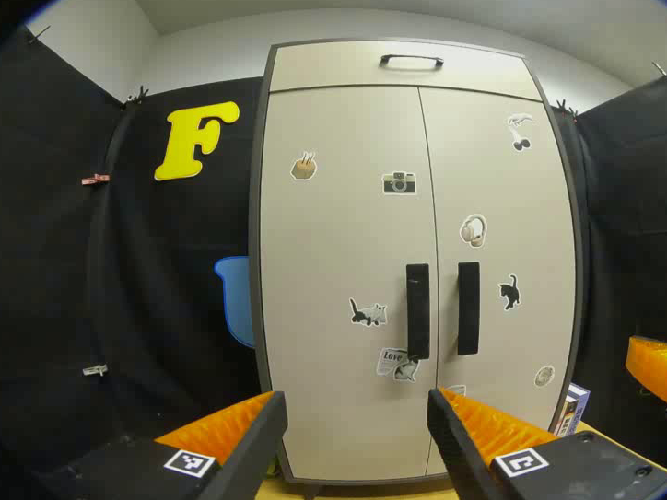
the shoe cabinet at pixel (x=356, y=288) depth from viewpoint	40.6 cm
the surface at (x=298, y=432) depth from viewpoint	40.0 cm
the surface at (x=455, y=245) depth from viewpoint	39.6 cm
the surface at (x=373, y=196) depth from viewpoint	41.3 cm
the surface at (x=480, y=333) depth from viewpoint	38.2 cm
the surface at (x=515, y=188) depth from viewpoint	39.2 cm
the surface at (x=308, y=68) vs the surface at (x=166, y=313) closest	the surface at (x=308, y=68)
